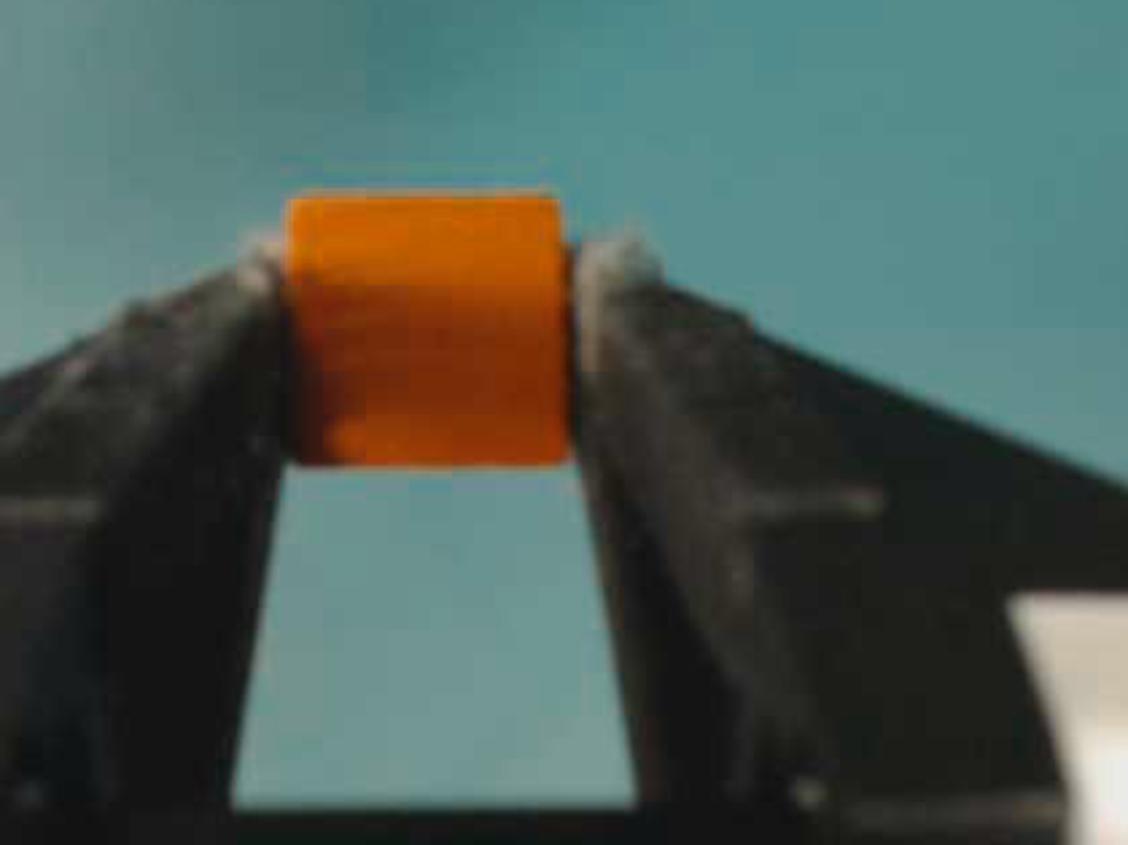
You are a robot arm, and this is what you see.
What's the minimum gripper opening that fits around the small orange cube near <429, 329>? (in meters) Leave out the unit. 0.022
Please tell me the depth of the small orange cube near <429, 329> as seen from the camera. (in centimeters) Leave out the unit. 13.8
